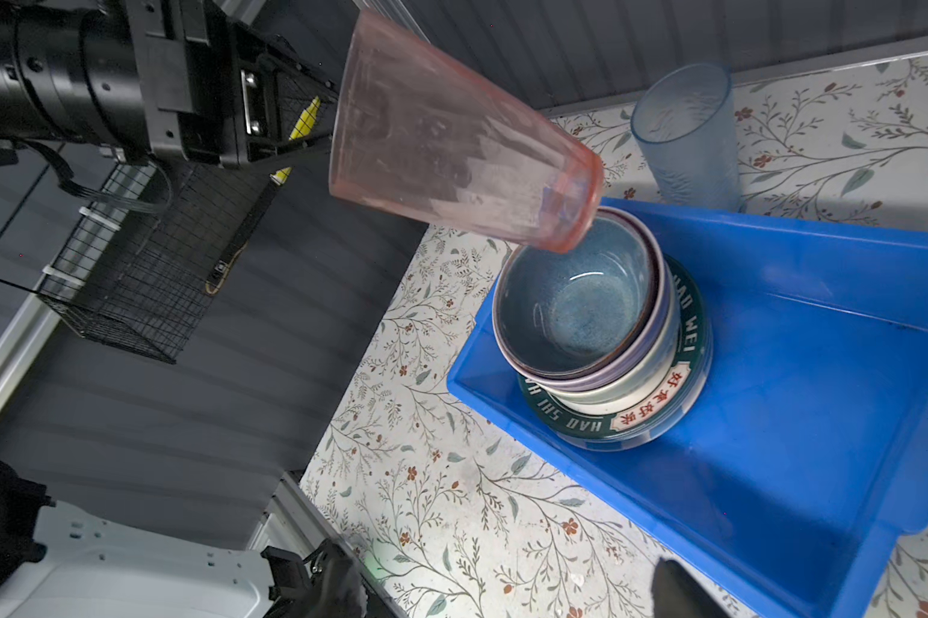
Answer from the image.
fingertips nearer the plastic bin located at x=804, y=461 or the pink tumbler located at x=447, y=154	pink tumbler
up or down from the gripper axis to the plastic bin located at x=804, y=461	down
